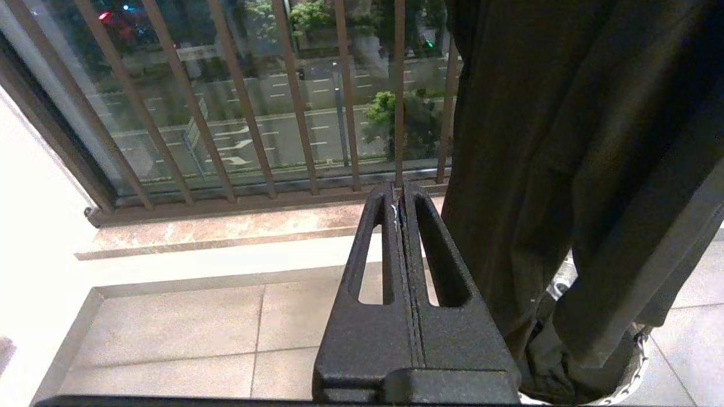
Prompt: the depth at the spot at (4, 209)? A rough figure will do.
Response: I'd say 0.95 metres.

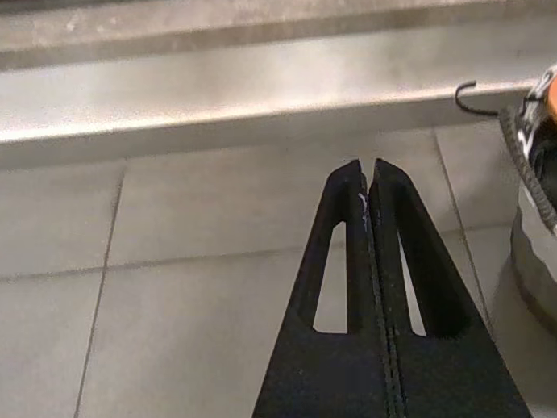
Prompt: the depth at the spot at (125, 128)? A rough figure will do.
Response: I'd say 0.97 metres.

